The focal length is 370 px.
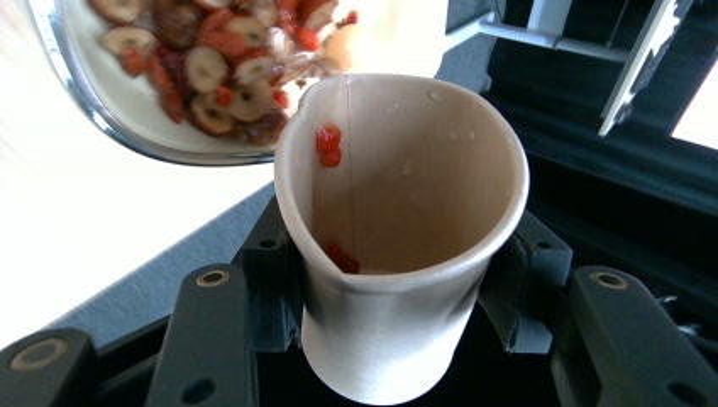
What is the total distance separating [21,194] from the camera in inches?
7.82

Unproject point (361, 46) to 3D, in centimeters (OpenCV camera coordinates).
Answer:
(0.2, -7.3, 17.1)

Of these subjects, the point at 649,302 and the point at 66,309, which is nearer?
the point at 649,302

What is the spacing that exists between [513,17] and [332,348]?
6.922 ft

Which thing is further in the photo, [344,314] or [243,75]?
[243,75]

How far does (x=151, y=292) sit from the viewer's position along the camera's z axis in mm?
974

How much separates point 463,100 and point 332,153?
0.04 meters

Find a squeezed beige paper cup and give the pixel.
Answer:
(403, 236)

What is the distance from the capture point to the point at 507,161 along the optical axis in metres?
0.09

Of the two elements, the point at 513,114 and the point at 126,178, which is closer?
the point at 126,178

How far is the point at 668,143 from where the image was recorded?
5.279 feet

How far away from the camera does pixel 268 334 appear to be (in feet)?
0.26

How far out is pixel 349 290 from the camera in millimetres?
64

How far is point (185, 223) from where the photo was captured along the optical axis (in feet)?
0.93

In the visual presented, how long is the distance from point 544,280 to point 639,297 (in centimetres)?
1.5

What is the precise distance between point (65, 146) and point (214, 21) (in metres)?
0.15

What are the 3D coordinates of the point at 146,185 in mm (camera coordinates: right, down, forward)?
(-143, -12, 248)

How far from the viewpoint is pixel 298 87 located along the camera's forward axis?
0.574ft
